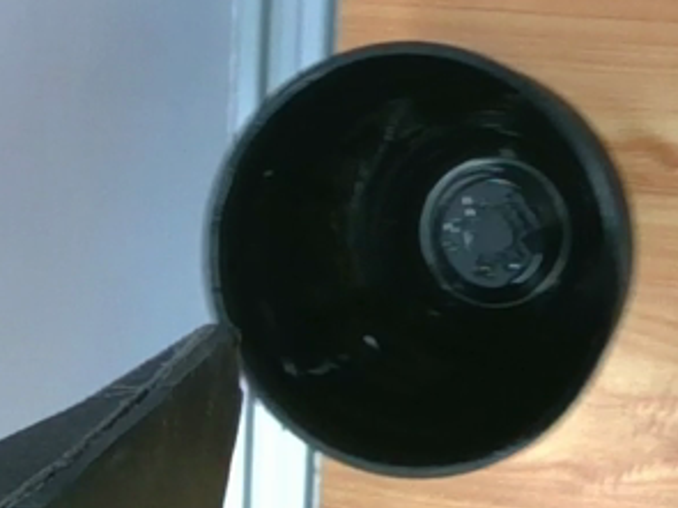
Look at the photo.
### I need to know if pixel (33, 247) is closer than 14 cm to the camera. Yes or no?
No

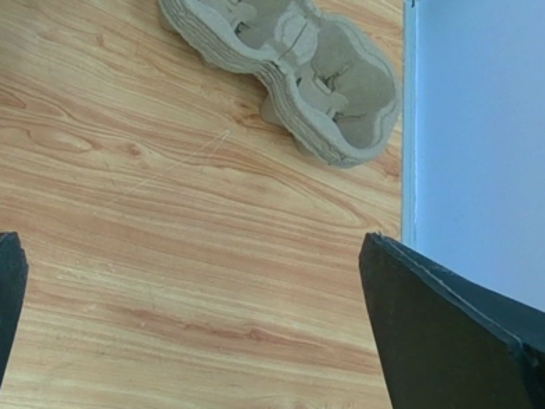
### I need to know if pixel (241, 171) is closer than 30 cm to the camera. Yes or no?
No

